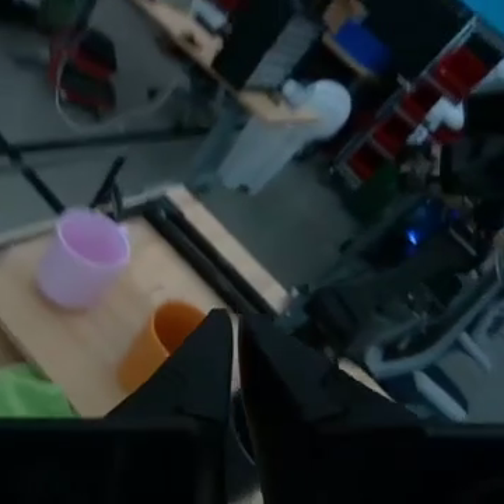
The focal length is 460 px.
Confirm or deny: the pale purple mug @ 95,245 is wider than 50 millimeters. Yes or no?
yes
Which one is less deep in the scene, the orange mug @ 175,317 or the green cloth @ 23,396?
The green cloth sits closer.
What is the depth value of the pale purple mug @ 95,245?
I'd estimate 54.9 centimeters.
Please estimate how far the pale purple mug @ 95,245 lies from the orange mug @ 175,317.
~13.2 centimeters
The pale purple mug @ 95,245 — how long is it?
I'd put the pale purple mug @ 95,245 at 11.5 centimeters.
